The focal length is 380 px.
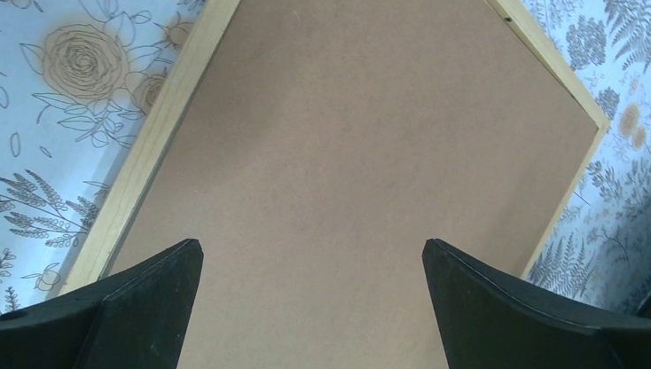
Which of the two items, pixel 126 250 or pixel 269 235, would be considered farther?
pixel 269 235

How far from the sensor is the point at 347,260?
1.002ft

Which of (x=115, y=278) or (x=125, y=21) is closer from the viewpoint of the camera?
(x=115, y=278)

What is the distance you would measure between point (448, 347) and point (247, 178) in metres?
0.171

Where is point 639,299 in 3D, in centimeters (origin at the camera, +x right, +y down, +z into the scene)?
(50.8, 18.6, 61.2)

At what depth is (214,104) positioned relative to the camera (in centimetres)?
23.9

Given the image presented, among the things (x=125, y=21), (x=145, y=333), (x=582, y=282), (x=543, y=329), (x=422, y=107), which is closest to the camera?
(x=543, y=329)

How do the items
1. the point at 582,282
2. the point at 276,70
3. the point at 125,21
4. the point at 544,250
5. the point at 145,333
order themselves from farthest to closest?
1. the point at 582,282
2. the point at 544,250
3. the point at 276,70
4. the point at 125,21
5. the point at 145,333

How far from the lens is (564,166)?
41.0 cm

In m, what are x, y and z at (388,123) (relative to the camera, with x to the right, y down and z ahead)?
(0.049, -0.048, 0.302)

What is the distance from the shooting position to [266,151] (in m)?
0.259

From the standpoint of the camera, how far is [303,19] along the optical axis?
0.254 metres

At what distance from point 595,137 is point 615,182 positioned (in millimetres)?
109

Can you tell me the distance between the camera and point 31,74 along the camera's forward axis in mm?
196

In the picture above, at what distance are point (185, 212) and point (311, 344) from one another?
0.504 feet

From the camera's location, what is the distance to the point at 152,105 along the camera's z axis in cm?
22.5

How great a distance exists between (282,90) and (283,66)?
0.053 feet

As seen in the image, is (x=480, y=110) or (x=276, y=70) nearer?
(x=276, y=70)

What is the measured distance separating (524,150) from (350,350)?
0.253 meters

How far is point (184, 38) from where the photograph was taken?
0.225 m

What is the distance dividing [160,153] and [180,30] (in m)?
0.073

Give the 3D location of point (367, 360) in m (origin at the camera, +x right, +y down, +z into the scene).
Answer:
(0.038, 0.160, 0.342)

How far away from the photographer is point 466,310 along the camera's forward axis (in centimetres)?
10.7
